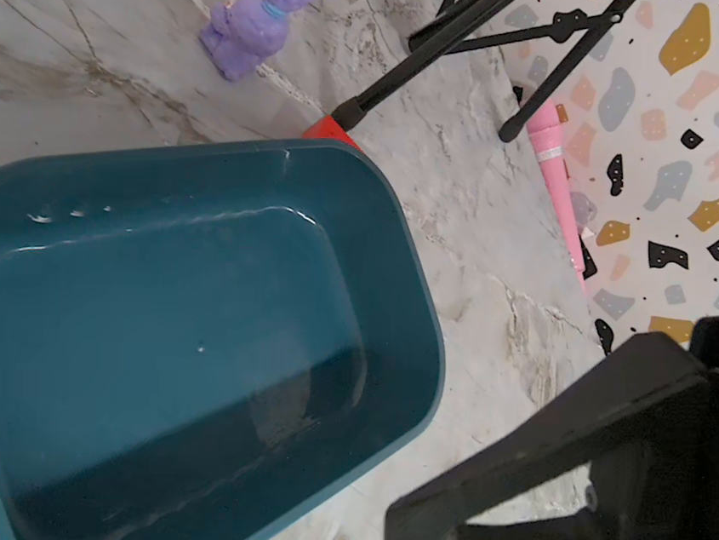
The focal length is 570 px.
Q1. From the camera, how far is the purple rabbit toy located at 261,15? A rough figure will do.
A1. 326 millimeters.

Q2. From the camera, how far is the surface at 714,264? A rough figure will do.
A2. 593 millimeters.

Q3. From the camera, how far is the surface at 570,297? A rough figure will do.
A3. 597 millimeters.

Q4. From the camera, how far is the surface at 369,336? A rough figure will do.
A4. 368 millimeters.

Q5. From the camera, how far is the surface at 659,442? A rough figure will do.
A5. 120 millimeters.

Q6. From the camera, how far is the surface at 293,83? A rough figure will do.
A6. 405 millimeters.

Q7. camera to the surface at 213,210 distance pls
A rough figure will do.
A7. 325 millimeters.

